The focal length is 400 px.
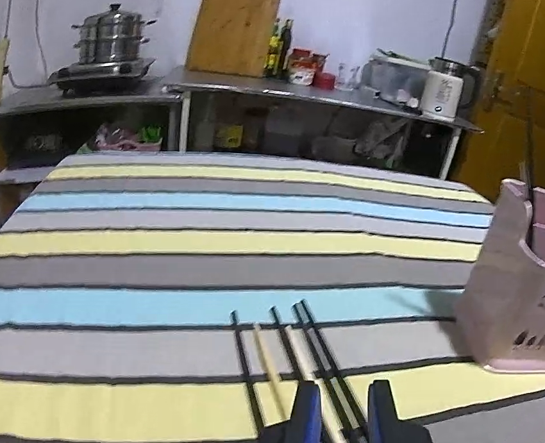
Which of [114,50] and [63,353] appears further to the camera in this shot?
[114,50]

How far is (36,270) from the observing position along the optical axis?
0.34 m

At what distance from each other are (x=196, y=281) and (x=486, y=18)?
202.7 centimetres

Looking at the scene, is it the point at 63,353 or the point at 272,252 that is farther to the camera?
the point at 272,252

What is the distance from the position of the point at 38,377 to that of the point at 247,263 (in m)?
0.23

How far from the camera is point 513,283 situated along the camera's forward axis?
0.26 m

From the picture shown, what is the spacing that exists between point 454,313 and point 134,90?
122.5cm

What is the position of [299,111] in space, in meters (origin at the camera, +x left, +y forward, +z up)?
(-0.105, 1.674, 0.480)

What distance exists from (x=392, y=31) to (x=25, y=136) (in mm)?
1602

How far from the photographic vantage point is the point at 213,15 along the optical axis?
4.901 ft

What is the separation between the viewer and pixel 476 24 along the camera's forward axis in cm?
162.6

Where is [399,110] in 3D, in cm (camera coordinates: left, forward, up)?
(-44.1, 134.7, 41.7)

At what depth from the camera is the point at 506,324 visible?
0.881 ft

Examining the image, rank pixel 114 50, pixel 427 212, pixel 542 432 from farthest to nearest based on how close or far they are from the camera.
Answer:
pixel 114 50 → pixel 427 212 → pixel 542 432

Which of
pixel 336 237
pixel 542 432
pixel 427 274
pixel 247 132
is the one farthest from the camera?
pixel 247 132

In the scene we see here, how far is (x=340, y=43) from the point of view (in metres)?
1.64

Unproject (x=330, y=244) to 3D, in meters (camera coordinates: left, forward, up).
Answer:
(-0.065, 0.439, -0.026)

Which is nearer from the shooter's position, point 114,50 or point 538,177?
point 114,50

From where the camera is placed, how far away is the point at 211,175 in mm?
584

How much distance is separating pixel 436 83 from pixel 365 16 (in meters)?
0.53

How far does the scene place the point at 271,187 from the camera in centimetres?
56.9

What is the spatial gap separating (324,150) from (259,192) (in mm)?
1221

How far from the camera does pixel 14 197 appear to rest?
4.284ft
